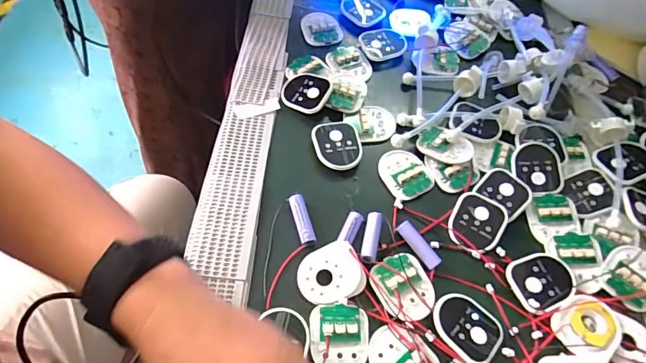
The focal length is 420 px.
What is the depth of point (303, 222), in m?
0.397
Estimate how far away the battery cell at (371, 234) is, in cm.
39.7
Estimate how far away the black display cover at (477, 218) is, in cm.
41.1
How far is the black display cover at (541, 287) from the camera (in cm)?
38.3
